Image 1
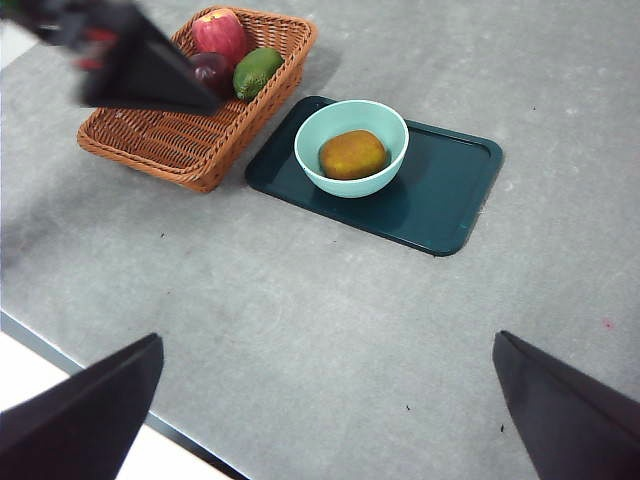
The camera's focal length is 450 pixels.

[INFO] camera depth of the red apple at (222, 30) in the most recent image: 23.1 inches.
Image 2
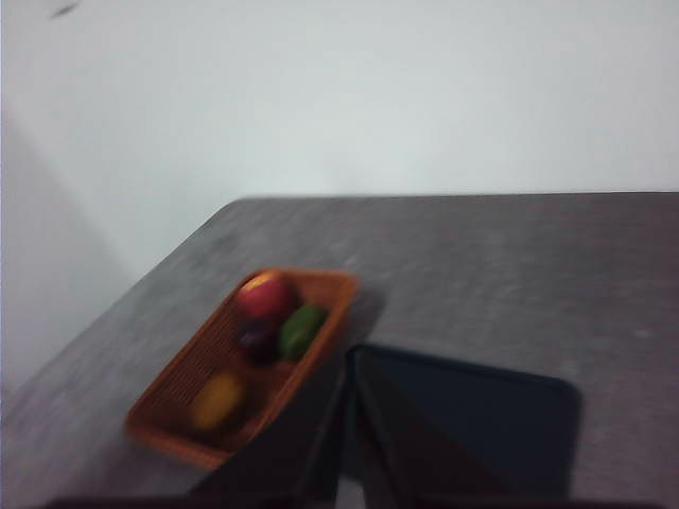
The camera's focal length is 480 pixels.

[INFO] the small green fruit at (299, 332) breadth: 1.6 inches.
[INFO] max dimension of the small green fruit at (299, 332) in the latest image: 2.9 inches.
